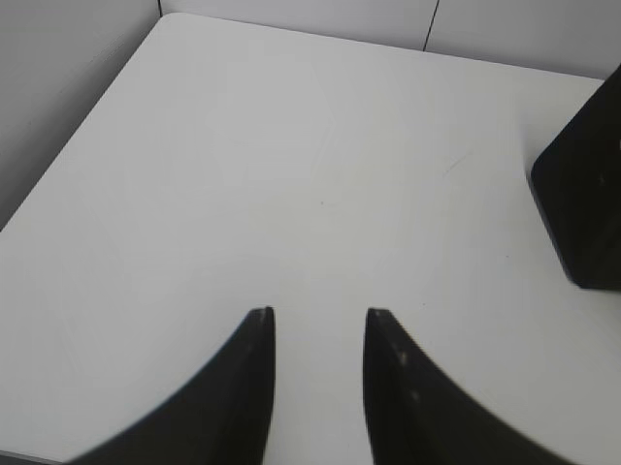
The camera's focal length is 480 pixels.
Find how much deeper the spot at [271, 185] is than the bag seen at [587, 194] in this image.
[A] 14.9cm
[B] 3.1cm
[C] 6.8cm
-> [C] 6.8cm
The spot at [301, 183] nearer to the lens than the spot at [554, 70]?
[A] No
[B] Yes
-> [B] Yes
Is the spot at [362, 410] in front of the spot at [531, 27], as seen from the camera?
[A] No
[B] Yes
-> [B] Yes
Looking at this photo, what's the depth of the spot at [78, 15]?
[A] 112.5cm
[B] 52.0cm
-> [B] 52.0cm
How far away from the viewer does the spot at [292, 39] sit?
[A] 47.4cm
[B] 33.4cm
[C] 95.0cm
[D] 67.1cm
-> [D] 67.1cm
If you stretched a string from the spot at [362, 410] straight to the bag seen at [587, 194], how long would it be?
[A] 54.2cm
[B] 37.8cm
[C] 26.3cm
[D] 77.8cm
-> [C] 26.3cm
